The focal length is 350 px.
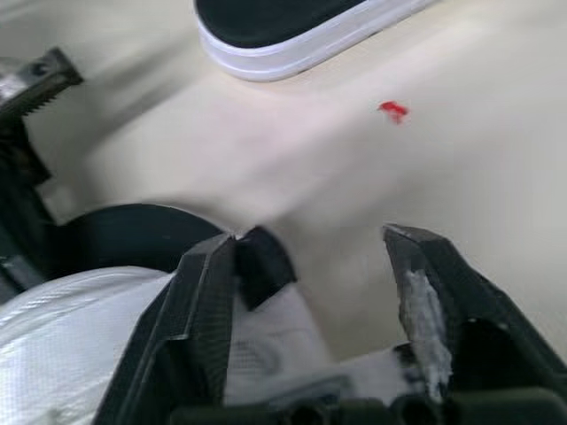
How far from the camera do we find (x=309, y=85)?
17.6 cm

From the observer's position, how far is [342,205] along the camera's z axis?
0.146 metres

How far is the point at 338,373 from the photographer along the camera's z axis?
8.5 cm

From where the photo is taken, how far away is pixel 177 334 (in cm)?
6.2

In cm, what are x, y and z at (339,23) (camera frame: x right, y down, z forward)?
(2.5, -8.9, 16.0)

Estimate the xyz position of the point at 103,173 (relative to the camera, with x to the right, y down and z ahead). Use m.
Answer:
(-0.091, -0.020, 0.170)

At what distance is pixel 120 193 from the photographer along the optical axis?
164mm

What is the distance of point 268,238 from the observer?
0.409 ft

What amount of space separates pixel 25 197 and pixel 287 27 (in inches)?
5.14

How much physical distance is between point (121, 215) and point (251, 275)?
6.9cm

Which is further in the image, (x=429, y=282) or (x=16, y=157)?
(x=16, y=157)

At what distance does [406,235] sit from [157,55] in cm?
18.2

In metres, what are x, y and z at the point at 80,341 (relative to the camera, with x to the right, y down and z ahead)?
(-0.051, 0.032, 0.084)

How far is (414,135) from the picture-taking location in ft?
0.512

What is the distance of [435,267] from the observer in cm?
7.0

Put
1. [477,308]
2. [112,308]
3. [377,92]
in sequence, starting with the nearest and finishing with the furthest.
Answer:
[477,308], [112,308], [377,92]

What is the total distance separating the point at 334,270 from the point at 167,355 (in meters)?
0.080

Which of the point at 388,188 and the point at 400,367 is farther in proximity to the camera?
the point at 388,188

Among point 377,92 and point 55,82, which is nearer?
point 55,82

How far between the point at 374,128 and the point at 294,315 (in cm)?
9.8

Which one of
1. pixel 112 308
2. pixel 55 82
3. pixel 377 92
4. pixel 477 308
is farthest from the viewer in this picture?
pixel 377 92

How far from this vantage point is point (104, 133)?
0.180 meters

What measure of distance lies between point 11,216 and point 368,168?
13.9 cm
